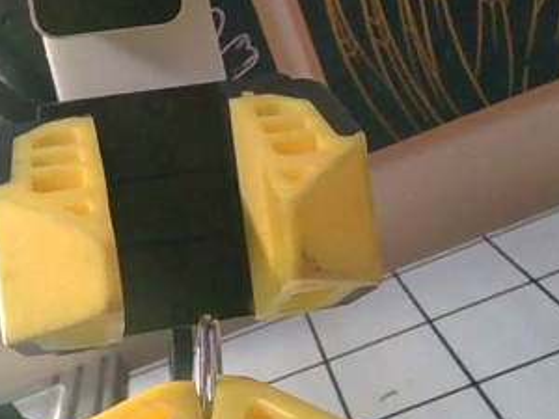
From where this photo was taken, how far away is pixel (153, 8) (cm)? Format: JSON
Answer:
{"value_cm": 20.2}
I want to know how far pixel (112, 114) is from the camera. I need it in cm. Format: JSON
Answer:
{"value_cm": 20.0}
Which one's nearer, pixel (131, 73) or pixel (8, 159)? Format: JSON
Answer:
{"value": "pixel (8, 159)"}
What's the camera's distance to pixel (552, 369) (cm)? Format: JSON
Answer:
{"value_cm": 59.0}
